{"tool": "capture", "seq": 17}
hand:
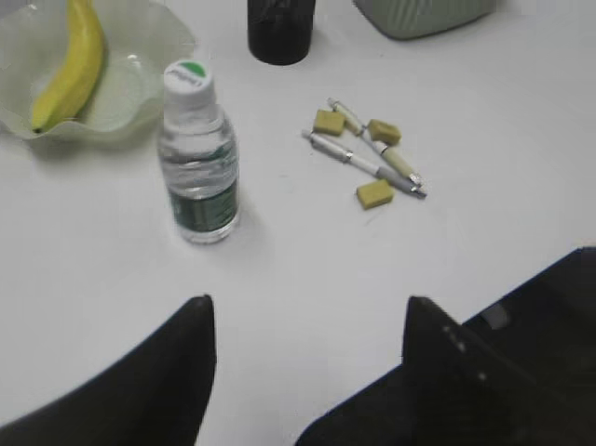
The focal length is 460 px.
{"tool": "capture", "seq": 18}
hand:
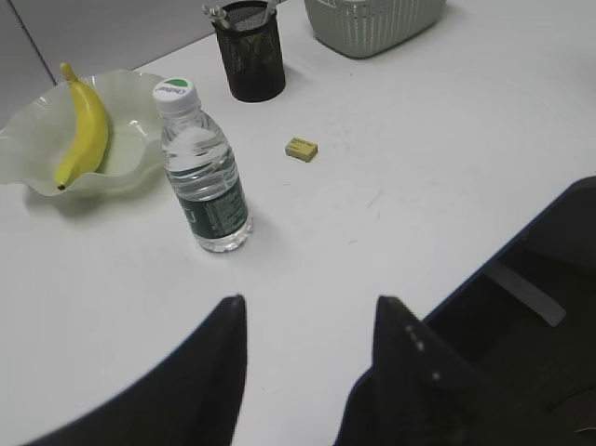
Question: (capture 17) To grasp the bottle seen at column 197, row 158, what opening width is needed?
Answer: 5.6 cm wide.

